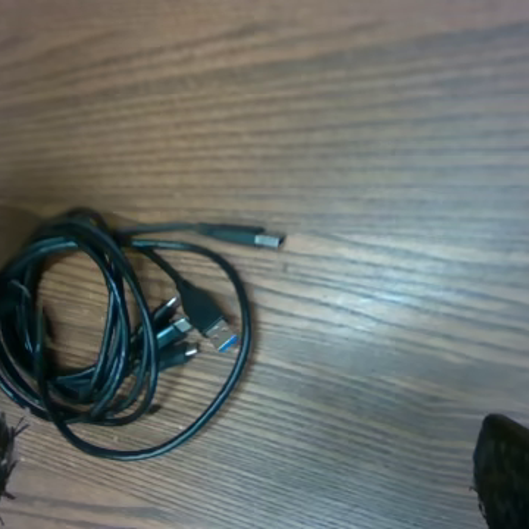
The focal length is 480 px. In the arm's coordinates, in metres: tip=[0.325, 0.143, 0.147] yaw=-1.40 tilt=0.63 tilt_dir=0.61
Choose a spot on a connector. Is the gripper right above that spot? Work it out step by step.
Connector: pixel (249, 235)
Where the gripper would land: (340, 369)
Offset right in the picture ≈ -0.049 m
Offset up in the picture ≈ 0.070 m
Picture right, in the arm's axes = (cos(yaw), sin(yaw)) = (cos(-1.40), sin(-1.40)) = (0.170, -0.985)
Picture up, in the arm's axes = (-sin(yaw), cos(yaw)) = (0.985, 0.170)
Move = offset right * picture right + offset up * picture up = -0.049 * (0.170, -0.985) + 0.070 * (0.985, 0.170) = (0.061, 0.060) m
Target = tip + move = (0.325, 0.143) + (0.061, 0.060) = (0.386, 0.203) m
Length of the move = sqrt(0.061^2 + 0.060^2) = 0.086 m
Lined up (within 0.02 m)? 0.086 >= 0.02, so no
